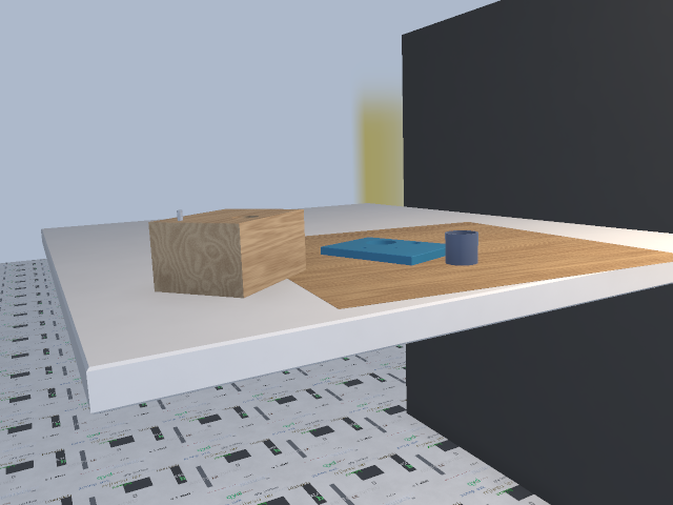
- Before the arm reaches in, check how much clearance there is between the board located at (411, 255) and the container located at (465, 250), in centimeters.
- 2 centimeters
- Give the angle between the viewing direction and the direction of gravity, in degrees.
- 80°
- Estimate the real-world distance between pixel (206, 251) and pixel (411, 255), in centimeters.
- 23 centimeters
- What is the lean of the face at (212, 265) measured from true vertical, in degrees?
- 0°
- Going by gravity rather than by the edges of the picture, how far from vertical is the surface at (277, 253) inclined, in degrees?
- 0°
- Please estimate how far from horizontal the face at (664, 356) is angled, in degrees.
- 90°
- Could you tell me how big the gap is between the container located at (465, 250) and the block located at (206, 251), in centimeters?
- 15 centimeters
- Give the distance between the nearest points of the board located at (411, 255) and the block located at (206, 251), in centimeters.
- 8 centimeters
